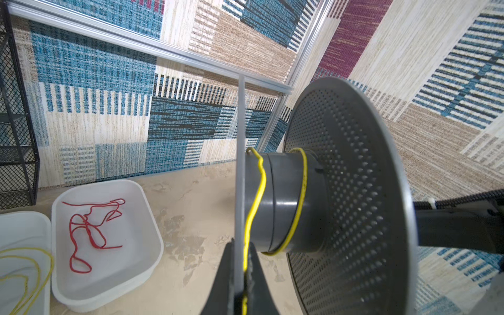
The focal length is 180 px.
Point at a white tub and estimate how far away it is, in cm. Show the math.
Pixel: (123, 267)
Endpoints: (78, 186), (118, 296)
Size in pixels = √((118 - 78)² + (296 - 186)²) = 117 px
True size ≈ 24.7 cm
Depth = focal length · true size / size in pixels = 180 · 24.7 / 117 = 38.0 cm
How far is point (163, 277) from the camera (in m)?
0.384
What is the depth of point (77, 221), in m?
0.394
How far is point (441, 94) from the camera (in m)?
0.485
